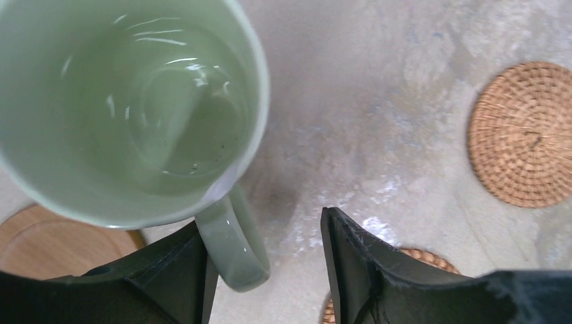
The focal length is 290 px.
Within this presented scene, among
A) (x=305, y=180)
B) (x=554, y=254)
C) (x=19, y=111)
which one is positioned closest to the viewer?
(x=19, y=111)

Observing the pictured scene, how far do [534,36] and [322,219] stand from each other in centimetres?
19.3

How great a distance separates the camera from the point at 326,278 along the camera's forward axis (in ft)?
0.61

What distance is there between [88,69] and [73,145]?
1.21 inches

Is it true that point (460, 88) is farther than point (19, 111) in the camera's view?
Yes

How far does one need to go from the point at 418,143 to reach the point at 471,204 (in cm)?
5.8

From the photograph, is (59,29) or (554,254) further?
(554,254)

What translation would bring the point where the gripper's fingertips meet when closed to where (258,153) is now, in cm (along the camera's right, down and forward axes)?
(-1.2, -3.2, 3.1)

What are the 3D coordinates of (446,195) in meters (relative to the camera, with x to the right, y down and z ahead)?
(0.106, 0.021, 0.194)

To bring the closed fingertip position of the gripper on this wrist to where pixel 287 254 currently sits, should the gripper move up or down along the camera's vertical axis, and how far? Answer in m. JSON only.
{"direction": "down", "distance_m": 0.032}

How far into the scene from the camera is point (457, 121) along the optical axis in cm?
19.3

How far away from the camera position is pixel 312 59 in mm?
181

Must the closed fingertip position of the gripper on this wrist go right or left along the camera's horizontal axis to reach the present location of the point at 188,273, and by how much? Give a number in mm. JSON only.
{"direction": "left", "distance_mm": 26}

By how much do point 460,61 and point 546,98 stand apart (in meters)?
0.07

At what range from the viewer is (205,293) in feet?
0.37

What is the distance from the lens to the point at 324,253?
0.19 meters

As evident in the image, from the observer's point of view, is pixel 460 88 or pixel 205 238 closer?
pixel 205 238

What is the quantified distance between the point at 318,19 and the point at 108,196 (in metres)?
0.15

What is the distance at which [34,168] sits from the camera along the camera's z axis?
88 millimetres

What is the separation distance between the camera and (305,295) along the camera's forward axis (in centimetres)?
18.6

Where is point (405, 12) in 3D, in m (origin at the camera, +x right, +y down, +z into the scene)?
(0.075, -0.099, 0.186)

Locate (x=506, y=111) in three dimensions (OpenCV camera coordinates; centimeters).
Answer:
(14.5, -3.6, 19.2)

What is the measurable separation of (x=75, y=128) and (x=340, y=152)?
0.448 ft

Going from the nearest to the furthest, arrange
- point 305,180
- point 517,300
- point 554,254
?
1. point 517,300
2. point 305,180
3. point 554,254

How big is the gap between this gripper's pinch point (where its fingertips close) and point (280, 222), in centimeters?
3.6

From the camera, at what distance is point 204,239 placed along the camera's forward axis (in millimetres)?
101

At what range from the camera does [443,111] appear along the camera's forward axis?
0.19 m
